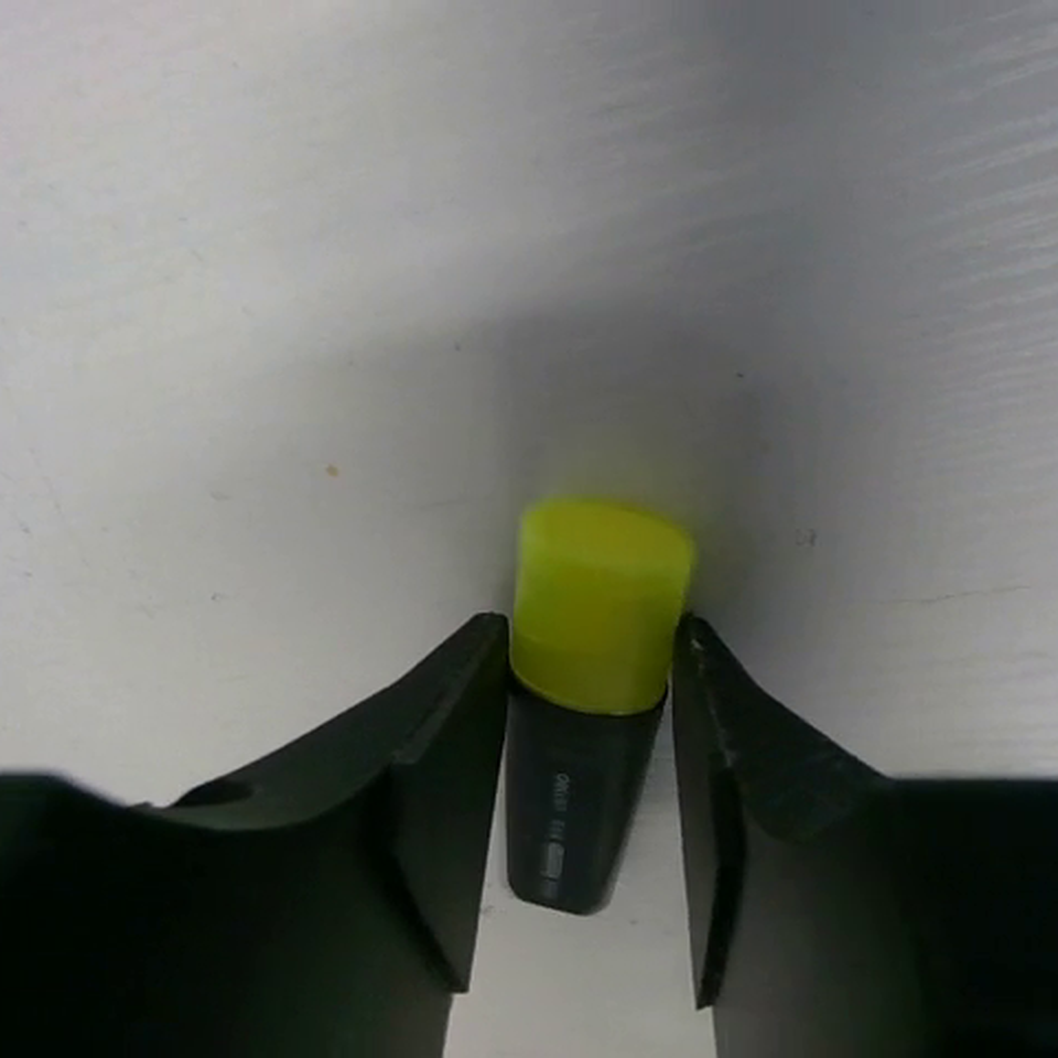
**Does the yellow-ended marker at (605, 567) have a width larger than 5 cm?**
No

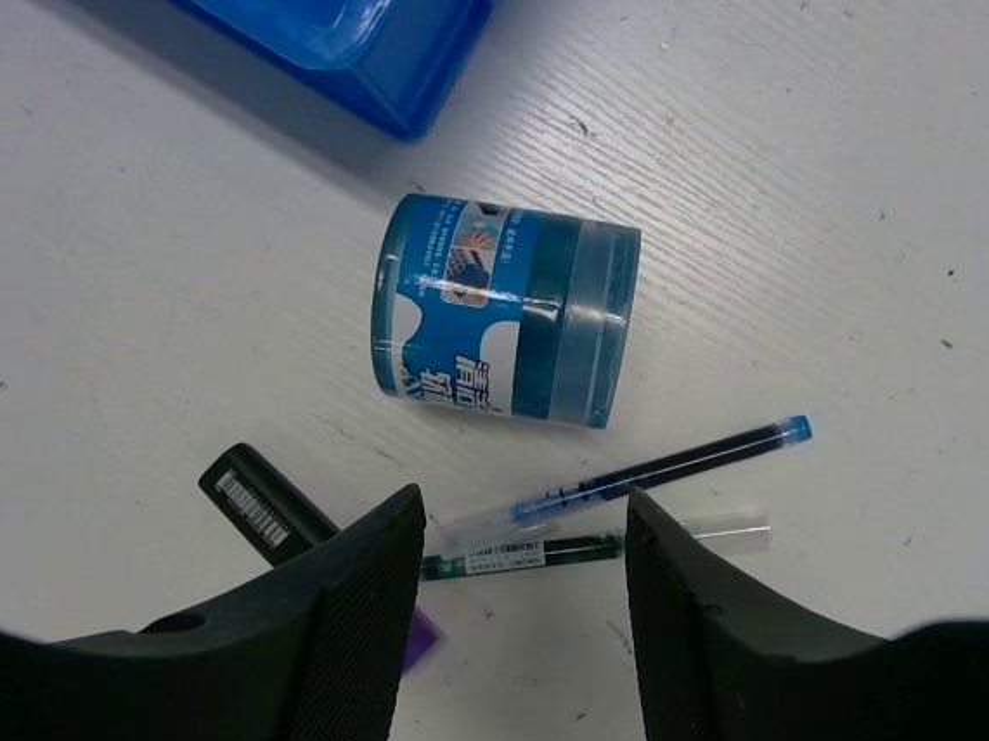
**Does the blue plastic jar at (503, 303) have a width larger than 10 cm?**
No

